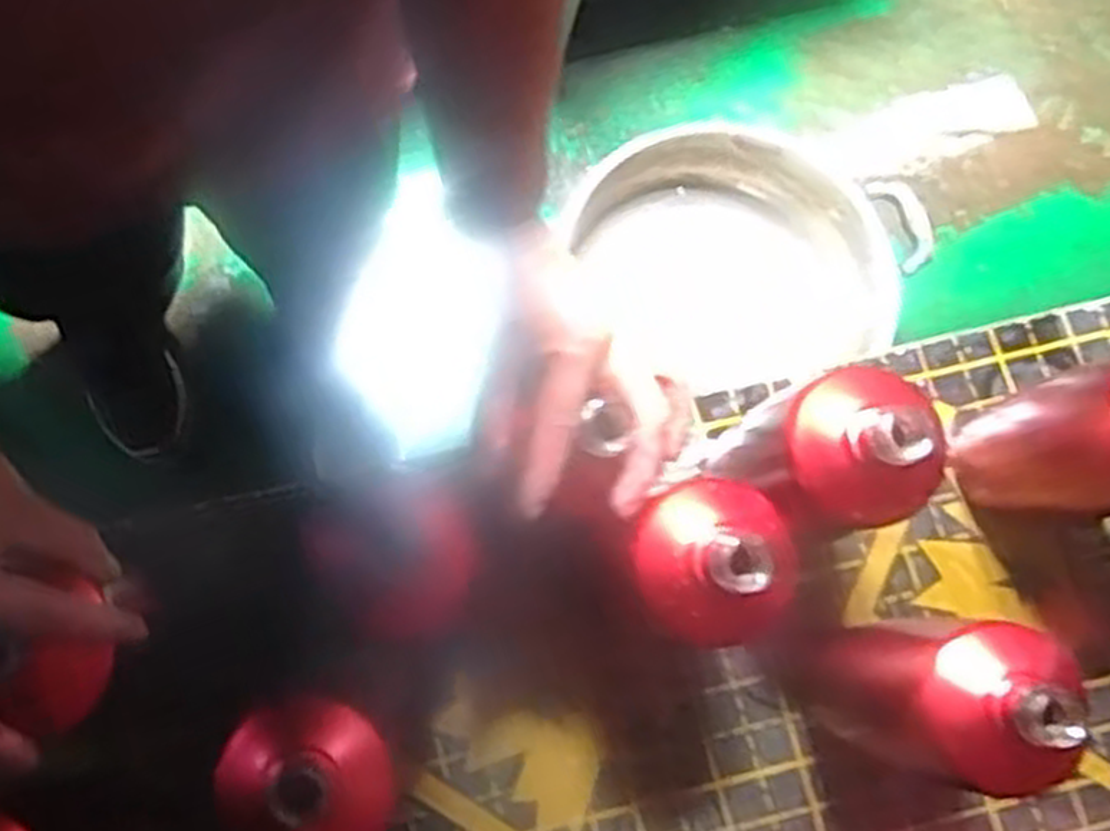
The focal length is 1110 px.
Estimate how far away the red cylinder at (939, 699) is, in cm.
58.8
